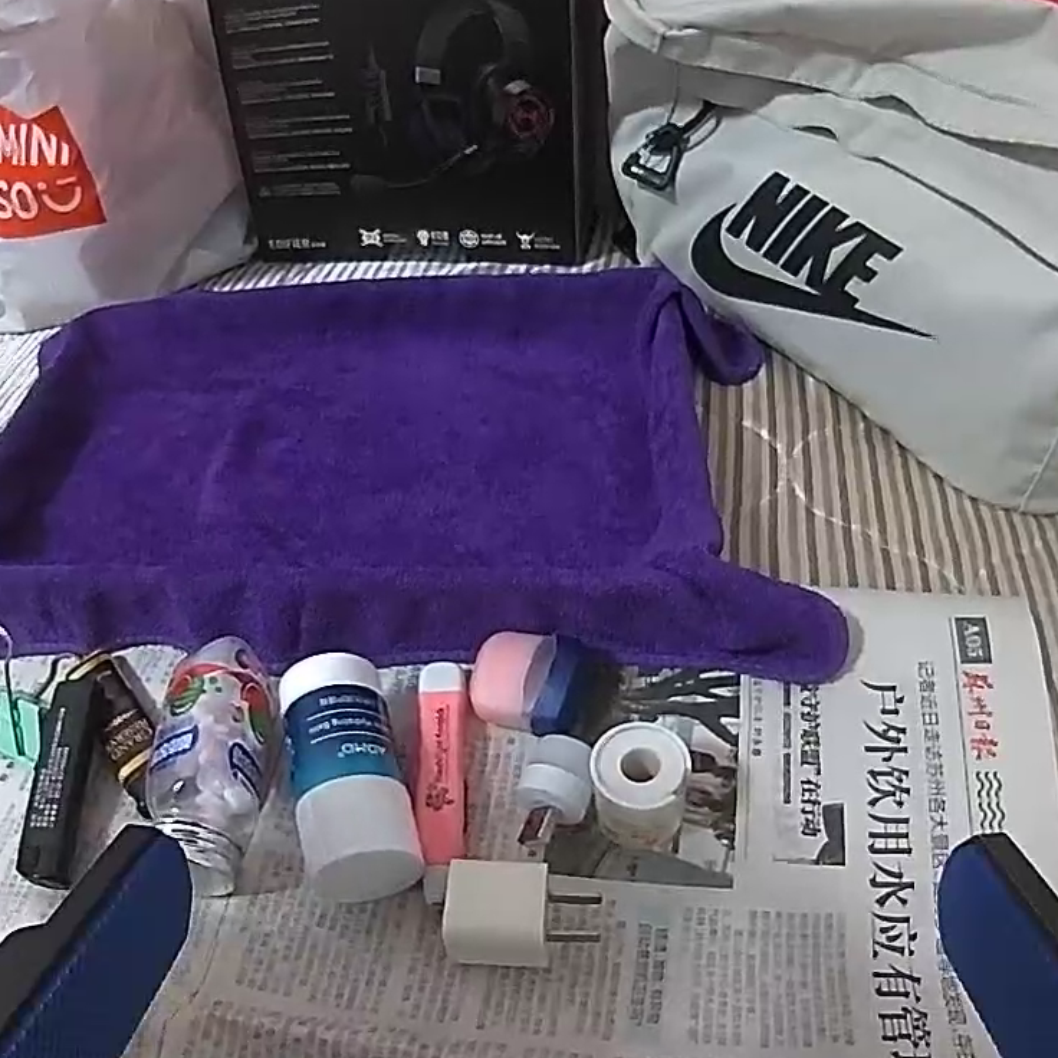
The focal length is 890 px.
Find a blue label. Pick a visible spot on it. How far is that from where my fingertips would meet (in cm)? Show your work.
Where the fingertips would meet: at (573, 825), depth ≈ 12.9 cm
Blue label: at (334, 761), depth ≈ 25.5 cm
Forward = object depth − fingertip depth = 25.5 − 12.9 = 12.6 cm
Right of the fingertips ≈ -7.1 cm
Down from the fingertips ≈ 1.7 cm
Total distance = √(forward² + right² + down²) = √(12.6² + (-7.1)² + 1.7²) = 14.6 cm
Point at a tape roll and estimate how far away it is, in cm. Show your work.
Pixel: (641, 774)
Edges: (633, 850), (644, 723)
Size in pixels = √((644 − 633)² + (850 − 723)²) = 127 px
Real size ≈ 4.0 cm
Depth = focal length × real size / size in pixels = 890 × 4.0 / 127 = 28.0 cm
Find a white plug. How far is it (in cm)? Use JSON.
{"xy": [498, 914], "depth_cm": 23.1}
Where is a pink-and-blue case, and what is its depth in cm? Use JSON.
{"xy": [526, 684], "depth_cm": 29.2}
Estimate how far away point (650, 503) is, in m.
0.362
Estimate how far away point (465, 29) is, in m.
0.401
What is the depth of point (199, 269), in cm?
51.1
